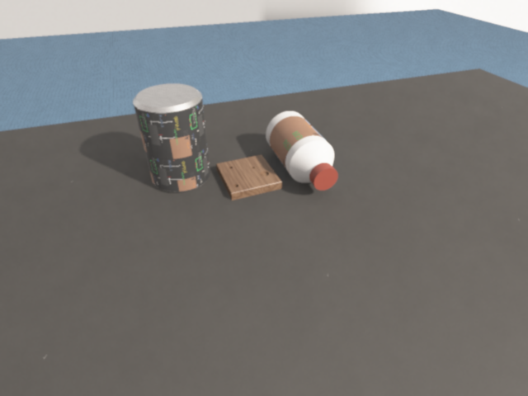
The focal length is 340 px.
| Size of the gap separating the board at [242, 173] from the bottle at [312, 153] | 1.4 cm |
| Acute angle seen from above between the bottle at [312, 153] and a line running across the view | 71° |
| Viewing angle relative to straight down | 51° |
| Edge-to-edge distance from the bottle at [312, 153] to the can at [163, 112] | 8.5 cm |
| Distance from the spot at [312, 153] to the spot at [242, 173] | 9.3 cm |
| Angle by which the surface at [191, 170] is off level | 90° |
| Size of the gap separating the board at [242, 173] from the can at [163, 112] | 0.9 cm |
